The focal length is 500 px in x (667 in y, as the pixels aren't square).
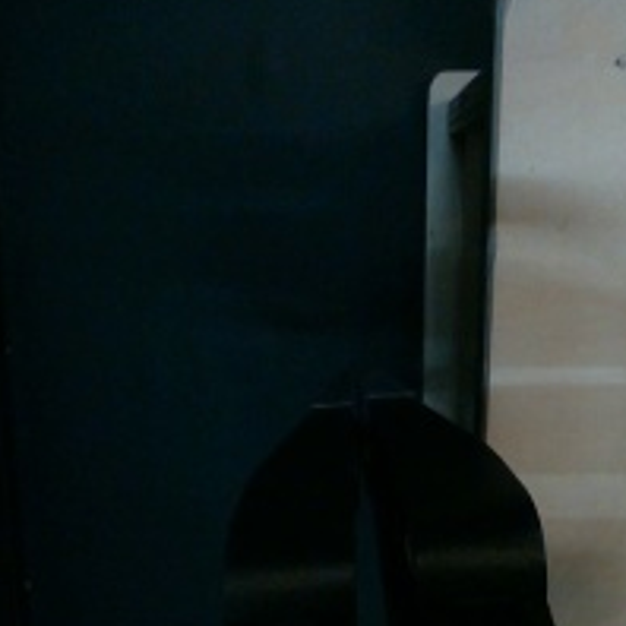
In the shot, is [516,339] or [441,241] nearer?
[516,339]

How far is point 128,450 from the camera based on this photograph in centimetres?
22.6

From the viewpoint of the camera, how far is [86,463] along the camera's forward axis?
229mm

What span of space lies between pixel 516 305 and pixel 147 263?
16.0cm

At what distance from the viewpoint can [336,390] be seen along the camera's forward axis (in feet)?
0.399

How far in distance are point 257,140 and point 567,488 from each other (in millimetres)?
148

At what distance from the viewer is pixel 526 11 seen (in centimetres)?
8.9

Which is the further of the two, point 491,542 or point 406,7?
point 406,7

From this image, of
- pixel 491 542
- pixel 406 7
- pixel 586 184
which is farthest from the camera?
pixel 406 7

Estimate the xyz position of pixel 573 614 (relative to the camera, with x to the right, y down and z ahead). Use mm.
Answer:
(58, 50, 106)

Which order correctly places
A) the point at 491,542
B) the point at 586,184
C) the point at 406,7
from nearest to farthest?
the point at 491,542 < the point at 586,184 < the point at 406,7

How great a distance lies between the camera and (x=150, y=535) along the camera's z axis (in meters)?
0.231

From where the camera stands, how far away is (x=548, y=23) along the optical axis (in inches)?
3.49

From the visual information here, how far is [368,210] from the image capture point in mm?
200

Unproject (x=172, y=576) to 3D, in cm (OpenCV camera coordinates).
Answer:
(-6.5, 9.2, 23.4)

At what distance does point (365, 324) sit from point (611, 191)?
0.402 ft

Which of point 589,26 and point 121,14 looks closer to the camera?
point 589,26

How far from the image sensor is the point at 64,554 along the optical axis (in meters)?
0.237

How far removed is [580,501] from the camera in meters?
0.102

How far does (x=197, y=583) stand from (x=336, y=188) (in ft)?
0.492

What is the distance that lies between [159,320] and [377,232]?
9.6 cm

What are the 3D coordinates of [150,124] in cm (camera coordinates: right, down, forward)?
(-6.5, -5.7, 20.3)

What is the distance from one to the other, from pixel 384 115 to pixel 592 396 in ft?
0.403
